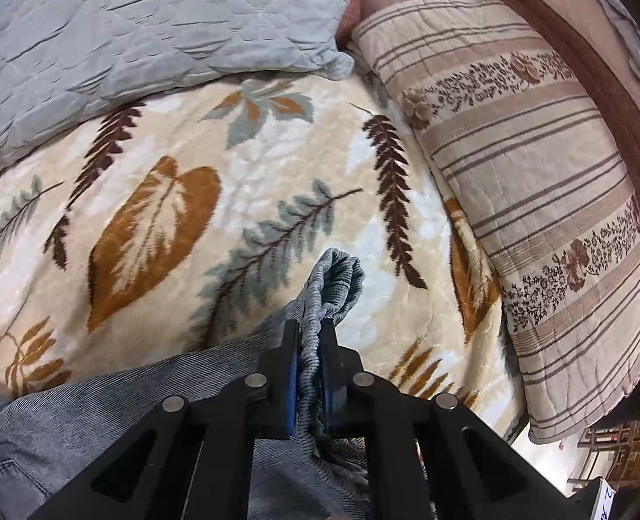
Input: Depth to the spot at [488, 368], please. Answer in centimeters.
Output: 22.7cm
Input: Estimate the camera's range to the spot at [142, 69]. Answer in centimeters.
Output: 18.7cm
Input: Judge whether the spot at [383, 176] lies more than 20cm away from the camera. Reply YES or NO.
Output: YES
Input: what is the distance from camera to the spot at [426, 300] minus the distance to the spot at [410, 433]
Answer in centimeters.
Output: 19.8cm
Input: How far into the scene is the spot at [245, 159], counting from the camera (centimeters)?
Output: 25.1cm
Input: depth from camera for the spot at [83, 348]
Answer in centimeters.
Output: 14.8cm
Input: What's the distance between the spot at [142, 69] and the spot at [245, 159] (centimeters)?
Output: 16.7cm
